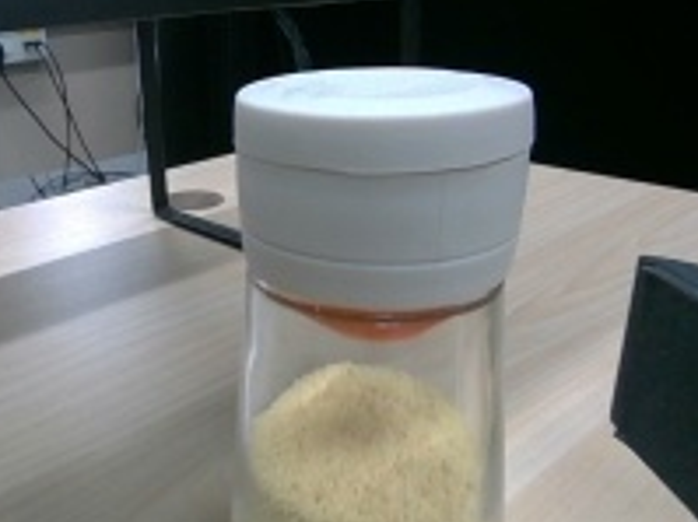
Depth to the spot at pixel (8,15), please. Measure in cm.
16.4 centimeters
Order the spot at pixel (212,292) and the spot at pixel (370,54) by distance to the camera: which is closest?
the spot at pixel (212,292)
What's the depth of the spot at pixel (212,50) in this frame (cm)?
134.4 centimeters
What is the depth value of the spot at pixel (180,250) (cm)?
38.0 centimeters
